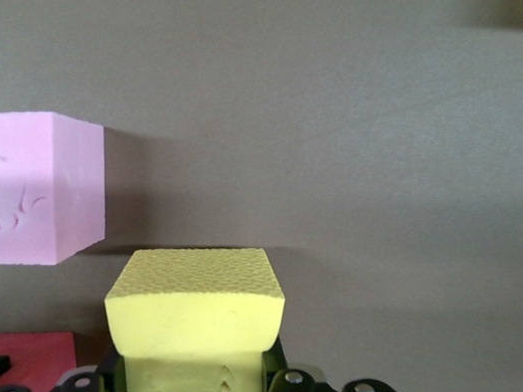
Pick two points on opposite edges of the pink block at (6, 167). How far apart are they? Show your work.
Physical size ≈ 6.2 cm
Endpoints: (6, 113), (7, 265)
Apparent size = sqrt((7 - 6)^2 + (265 - 113)^2) = 152 px
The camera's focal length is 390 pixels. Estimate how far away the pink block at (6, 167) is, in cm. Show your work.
Distance from the camera = focal length * physical size / apparent size = 390 * 6.2 / 152 = 15.9 cm
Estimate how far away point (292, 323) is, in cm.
21.5
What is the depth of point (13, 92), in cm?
21.3
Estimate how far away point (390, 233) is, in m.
0.21
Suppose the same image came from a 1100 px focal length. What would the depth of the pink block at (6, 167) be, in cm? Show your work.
Distance from the camera = focal length * physical size / apparent size = 1100 * 6.2 / 152 = 44.9 cm
